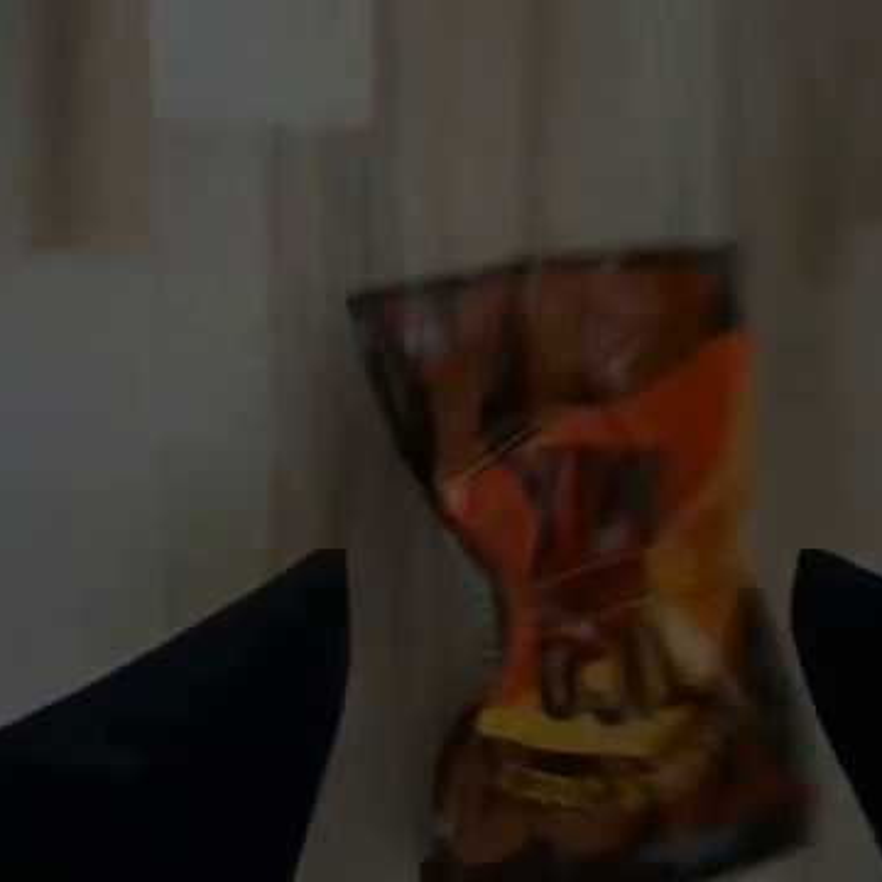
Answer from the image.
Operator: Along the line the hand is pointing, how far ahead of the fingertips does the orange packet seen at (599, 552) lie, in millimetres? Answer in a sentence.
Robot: In the gripper's forward direction, the gap from the tips to the orange packet seen at (599, 552) measures 39 millimetres.
